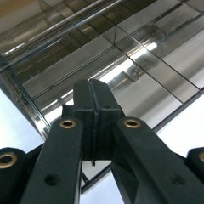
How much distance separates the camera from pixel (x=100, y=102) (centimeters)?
8.9
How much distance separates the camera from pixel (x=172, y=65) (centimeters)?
21.9
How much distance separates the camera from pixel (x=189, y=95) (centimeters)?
20.0
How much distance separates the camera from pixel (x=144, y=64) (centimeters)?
22.0
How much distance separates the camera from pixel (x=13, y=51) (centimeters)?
8.6
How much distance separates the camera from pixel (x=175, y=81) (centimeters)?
20.8
